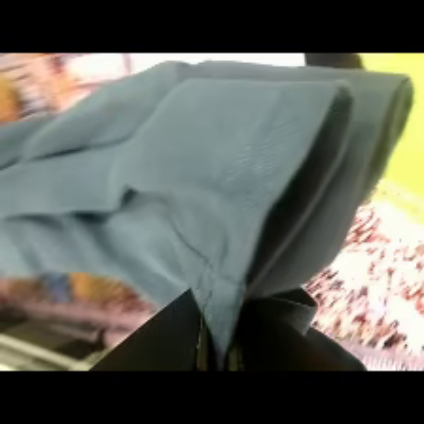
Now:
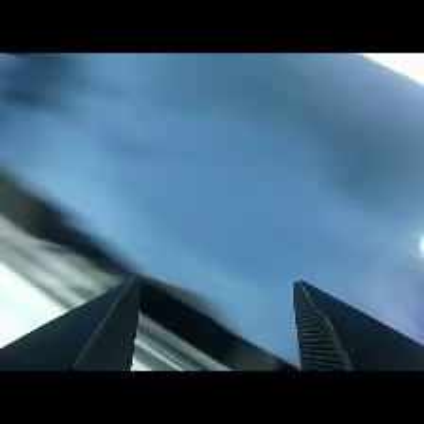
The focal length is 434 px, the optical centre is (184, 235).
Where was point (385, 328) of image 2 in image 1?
on the gripper
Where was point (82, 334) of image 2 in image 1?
on the gripper
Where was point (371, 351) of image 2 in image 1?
on the gripper
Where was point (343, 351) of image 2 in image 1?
on the gripper
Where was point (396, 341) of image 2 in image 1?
on the gripper
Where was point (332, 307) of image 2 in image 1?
on the gripper
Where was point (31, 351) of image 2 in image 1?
on the gripper
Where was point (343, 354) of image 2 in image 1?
on the gripper
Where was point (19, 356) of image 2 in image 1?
on the gripper
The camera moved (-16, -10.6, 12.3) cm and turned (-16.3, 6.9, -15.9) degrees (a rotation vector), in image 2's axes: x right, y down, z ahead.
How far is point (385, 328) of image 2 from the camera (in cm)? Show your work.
In image 1: it moves with the camera, so can't triangulate
Depth by eye ≈ 12.7 cm
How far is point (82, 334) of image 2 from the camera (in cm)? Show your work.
In image 1: it moves with the camera, so can't triangulate
Depth by eye ≈ 12.6 cm
